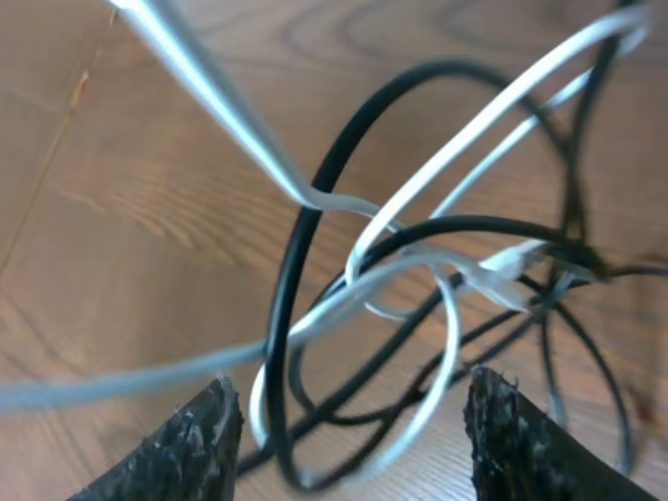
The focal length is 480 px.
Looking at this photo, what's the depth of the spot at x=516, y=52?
33.6 cm
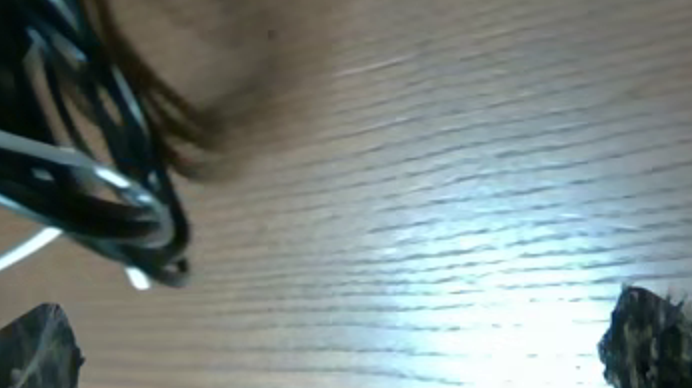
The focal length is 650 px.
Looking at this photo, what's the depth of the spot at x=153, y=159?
23.8 cm
